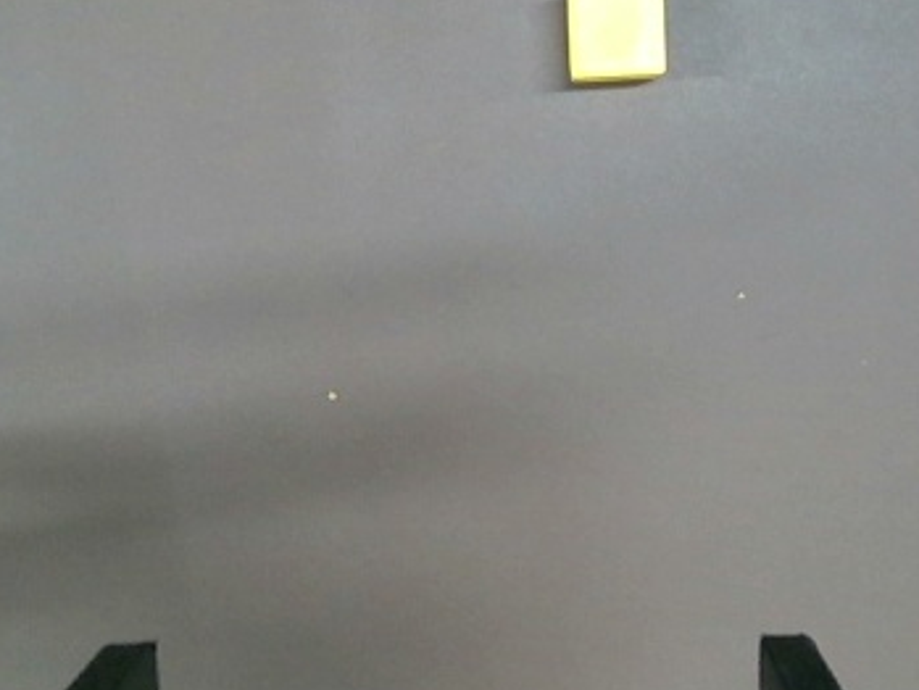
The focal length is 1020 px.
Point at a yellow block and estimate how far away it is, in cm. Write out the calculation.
Pixel: (617, 30)
Edges: (570, 32), (665, 27)
Apparent span = √((665 - 570)² + (32 - 27)²) = 95 px
True span ≈ 4.8 cm
Distance = focal length × true span / apparent span = 1020 × 4.8 / 95 = 51.5 cm
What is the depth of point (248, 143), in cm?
57.4
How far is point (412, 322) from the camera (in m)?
0.585
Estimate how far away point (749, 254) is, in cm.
57.2
